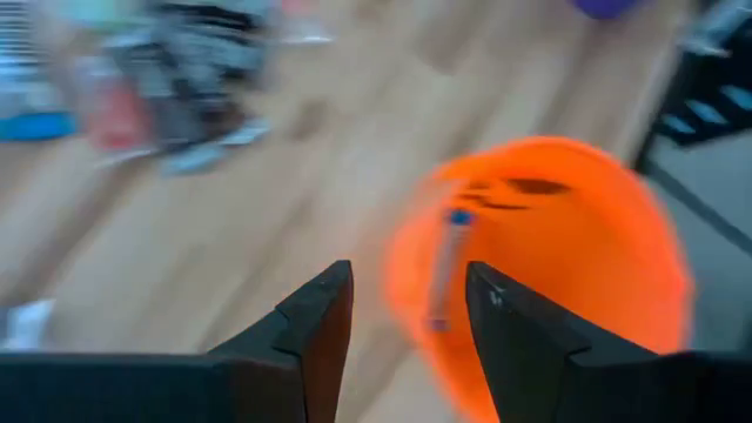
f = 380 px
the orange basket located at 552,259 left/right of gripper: Right
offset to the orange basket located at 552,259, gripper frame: Right by 10.6 cm, down by 5.9 cm, forward by 13.2 cm
